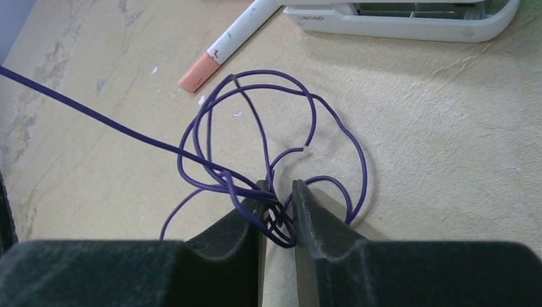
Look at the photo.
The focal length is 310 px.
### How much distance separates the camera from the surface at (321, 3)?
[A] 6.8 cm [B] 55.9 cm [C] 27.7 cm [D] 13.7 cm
[D] 13.7 cm

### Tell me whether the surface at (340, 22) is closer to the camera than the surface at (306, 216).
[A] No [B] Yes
[A] No

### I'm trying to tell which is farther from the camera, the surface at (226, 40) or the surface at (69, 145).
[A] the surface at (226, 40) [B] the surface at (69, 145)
[B] the surface at (69, 145)

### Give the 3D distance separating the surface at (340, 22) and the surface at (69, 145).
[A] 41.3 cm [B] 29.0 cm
[B] 29.0 cm

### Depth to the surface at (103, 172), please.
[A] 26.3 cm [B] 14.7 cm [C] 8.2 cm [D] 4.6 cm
[A] 26.3 cm

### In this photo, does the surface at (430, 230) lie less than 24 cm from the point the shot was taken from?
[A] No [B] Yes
[B] Yes

